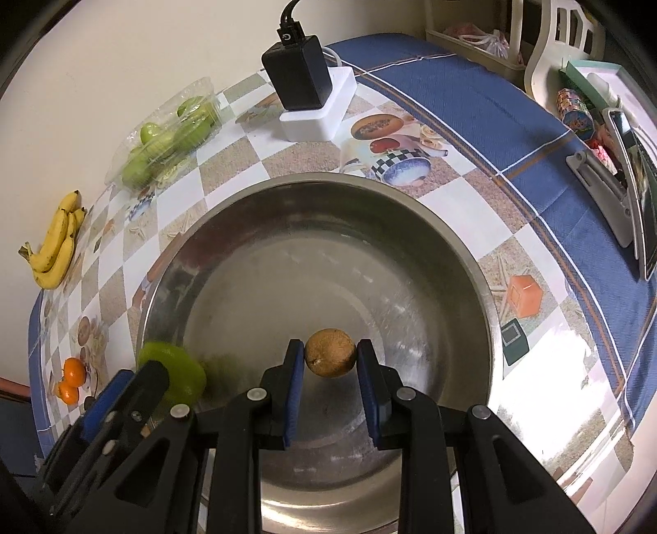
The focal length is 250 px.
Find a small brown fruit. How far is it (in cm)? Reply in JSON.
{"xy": [329, 355], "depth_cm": 11.4}
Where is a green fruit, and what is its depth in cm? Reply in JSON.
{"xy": [188, 380], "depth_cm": 13.3}
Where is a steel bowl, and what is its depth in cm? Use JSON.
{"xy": [299, 254], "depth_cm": 17.3}
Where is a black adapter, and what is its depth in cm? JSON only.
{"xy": [299, 74], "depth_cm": 14.9}
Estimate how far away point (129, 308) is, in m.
0.20
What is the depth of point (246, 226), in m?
0.18
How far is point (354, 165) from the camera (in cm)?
19.1
